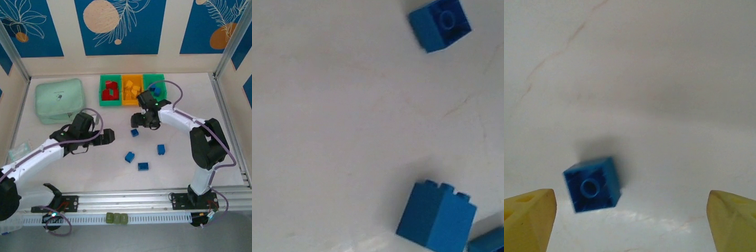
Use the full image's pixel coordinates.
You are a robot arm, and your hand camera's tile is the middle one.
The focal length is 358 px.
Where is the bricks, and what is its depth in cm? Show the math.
Location: (436, 219)
Edges: (405, 205), (470, 230)
Apparent size = √((470 - 405)² + (230 - 205)²) = 70 px
Real size ≈ 4.4 cm
Depth = focal length · real size / apparent size = 358 · 4.4 / 70 = 22.5 cm
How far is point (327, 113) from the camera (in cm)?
22.4
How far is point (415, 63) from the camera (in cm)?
25.9
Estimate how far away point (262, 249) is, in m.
0.20
